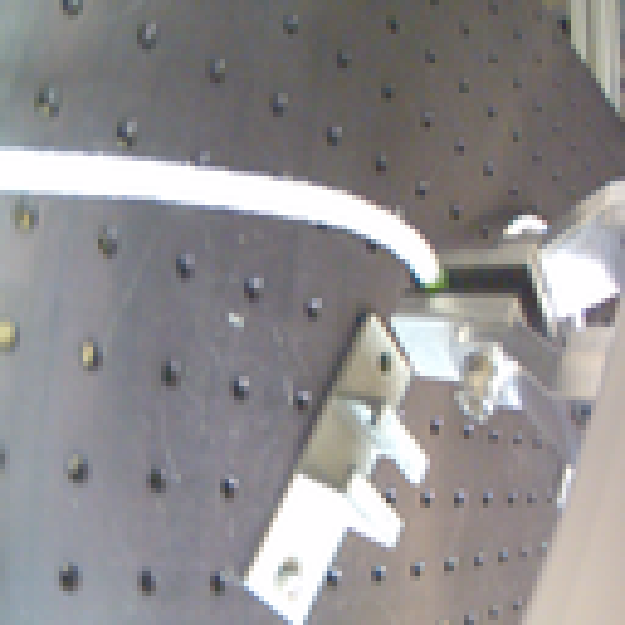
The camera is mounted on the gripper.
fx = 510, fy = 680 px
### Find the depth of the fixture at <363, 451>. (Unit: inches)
Maybe 7.4 in.

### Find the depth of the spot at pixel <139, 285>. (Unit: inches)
Maybe 5.6 in.

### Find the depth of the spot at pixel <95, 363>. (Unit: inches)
Maybe 5.3 in.

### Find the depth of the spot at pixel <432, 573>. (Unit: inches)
Maybe 8.6 in.

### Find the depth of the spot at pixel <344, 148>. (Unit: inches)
Maybe 7.4 in.

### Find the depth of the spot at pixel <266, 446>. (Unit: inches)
Maybe 6.6 in.

